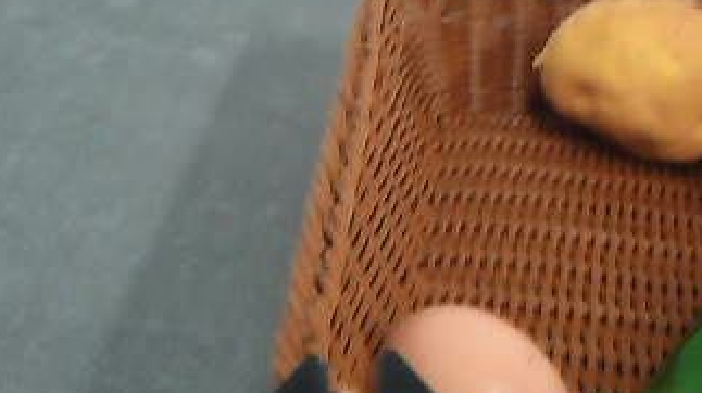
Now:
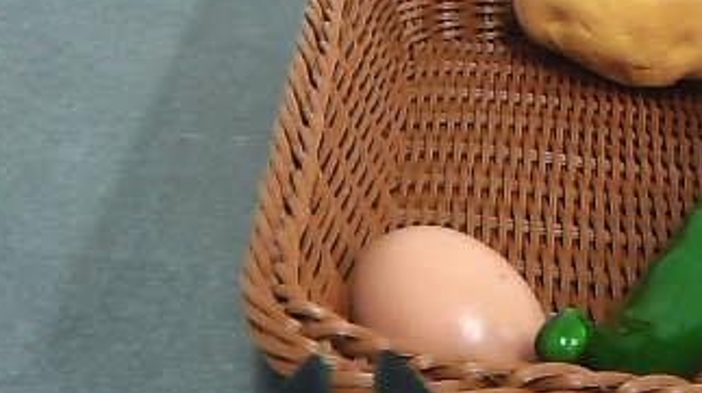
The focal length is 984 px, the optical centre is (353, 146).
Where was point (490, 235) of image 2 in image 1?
[517, 312]
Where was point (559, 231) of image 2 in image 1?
[586, 309]
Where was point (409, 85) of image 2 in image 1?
[437, 158]
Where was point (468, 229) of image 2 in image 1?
[495, 305]
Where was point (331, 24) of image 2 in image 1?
[362, 99]
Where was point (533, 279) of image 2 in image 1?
[559, 358]
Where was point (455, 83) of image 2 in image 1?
[481, 156]
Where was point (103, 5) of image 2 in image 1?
[139, 74]
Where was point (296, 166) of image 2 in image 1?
[327, 243]
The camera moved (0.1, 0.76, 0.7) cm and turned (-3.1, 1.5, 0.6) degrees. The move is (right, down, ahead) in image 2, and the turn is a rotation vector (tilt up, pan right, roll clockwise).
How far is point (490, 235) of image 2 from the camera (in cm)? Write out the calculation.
Same point in image 1: (517, 312)
Lens distortion: small
Corrected for the turn = (517, 312) rotated by (3.1, -1.5, -0.6) degrees = (491, 256)
Shift in y = 256 - 235 = 21 px
Pixels from centre = 256 - 146 = 110 px
Depth = (focal length * move down - pixels from centre * move ahead) / shift = (984 * 0.76 - 110 * 0.7) / 21 = (747.84 - 77) / 21 = 670.84 / 21 = 31.9 cm
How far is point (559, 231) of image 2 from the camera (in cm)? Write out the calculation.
Same point in image 1: (586, 309)
Lens distortion: small
Corrected for the turn = (586, 309) rotated by (3.1, -1.5, -0.6) degrees = (559, 252)
Shift in y = 252 - 231 = 21 px
Pixels from centre = 252 - 146 = 106 px
Depth = (focal length * move down - pixels from centre * move ahead) / shift = (984 * 0.76 - 106 * 0.7) / 21 = (747.84 - 74.2) / 21 = 673.64 / 21 = 32.1 cm
